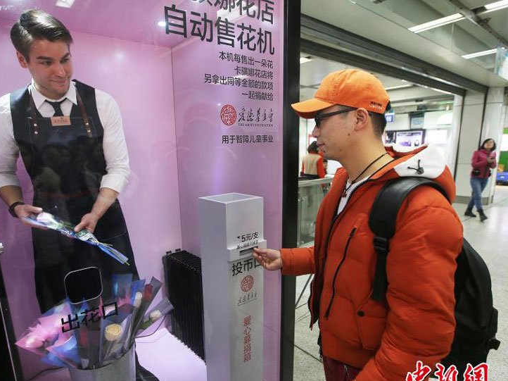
Input: Longest visible extent of the orange baseball cap located at (346, 94)? No need to be exact. Answer in a sentence.
Output: From one end to the other, the orange baseball cap located at (346, 94) is roughly 24 cm.
Input: How far from the camera would you say the eyeglasses located at (327, 115) is? No need to be exact. Answer in a sentence.
Output: The range from the camera to the eyeglasses located at (327, 115) is 96 cm.
Input: Determine the physical width of the black backpack located at (466, 279). No need to be exact. Answer in a sentence.
Output: The physical width of the black backpack located at (466, 279) comes out to 27 cm.
